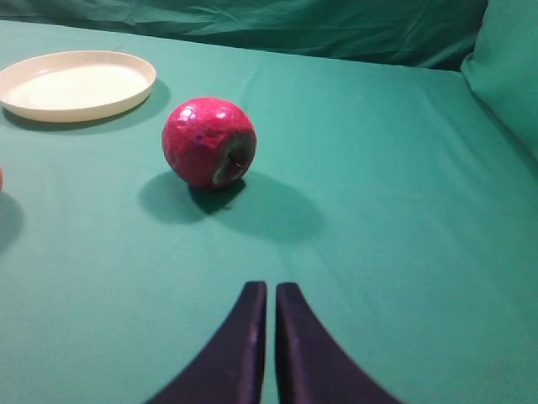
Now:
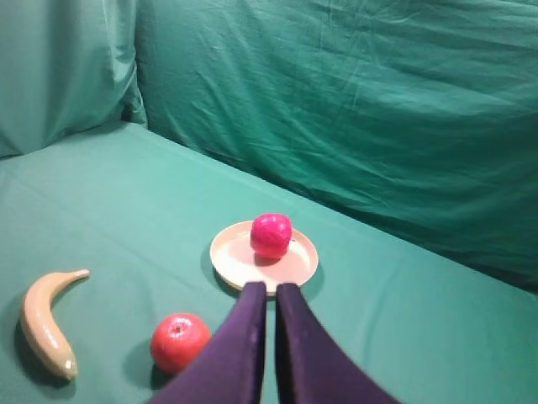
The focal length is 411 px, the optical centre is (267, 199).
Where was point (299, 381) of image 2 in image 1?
on the gripper
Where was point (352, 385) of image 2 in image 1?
on the gripper
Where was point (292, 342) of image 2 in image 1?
on the gripper
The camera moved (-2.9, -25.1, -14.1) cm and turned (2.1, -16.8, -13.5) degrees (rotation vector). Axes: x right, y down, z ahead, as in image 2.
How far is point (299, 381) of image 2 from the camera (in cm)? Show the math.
Match in image 1: it moves with the camera, so can't triangulate
Depth ~ 7.3 cm
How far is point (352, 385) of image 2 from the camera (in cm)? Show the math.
Match in image 1: it moves with the camera, so can't triangulate
Depth ~ 7.2 cm
